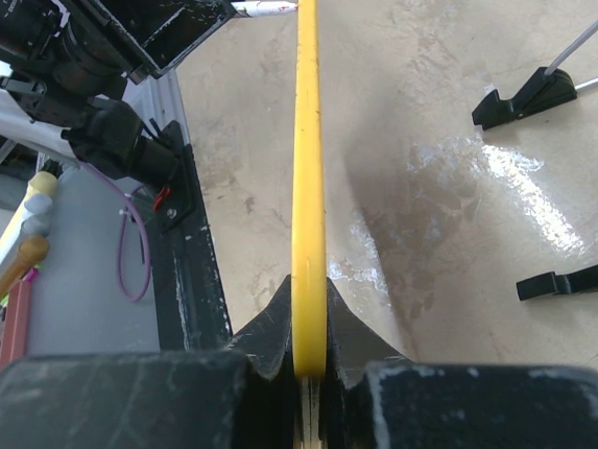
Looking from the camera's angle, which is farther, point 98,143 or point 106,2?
point 98,143

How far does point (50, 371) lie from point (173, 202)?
0.579 meters

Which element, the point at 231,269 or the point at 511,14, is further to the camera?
the point at 231,269

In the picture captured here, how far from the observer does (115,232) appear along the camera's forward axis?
2.214 feet

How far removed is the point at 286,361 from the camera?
0.079m

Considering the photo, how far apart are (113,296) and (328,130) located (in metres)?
0.402

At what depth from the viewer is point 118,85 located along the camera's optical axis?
40.5 cm

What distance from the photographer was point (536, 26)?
1.145 feet

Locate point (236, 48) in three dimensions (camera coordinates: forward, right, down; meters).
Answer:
(0.656, -0.099, -0.277)

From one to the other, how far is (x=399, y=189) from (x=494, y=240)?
0.330 feet

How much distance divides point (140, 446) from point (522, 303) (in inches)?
12.09

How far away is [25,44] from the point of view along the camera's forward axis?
0.346m

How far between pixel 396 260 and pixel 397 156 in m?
0.104

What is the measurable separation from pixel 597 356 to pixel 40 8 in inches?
18.88

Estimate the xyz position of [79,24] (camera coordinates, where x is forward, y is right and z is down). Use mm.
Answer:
(322, -168, -153)

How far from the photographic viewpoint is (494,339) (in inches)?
11.24

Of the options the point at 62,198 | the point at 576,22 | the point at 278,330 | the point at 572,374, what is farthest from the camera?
the point at 62,198

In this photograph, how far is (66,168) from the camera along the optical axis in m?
0.913

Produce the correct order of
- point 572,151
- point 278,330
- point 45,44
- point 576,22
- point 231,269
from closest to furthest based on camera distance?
point 278,330
point 572,151
point 576,22
point 45,44
point 231,269

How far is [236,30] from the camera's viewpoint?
2.222 ft

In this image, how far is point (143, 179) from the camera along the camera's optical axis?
589 mm

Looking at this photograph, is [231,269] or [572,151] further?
[231,269]

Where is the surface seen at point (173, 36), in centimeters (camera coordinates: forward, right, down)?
(31.1, -9.3, -14.0)
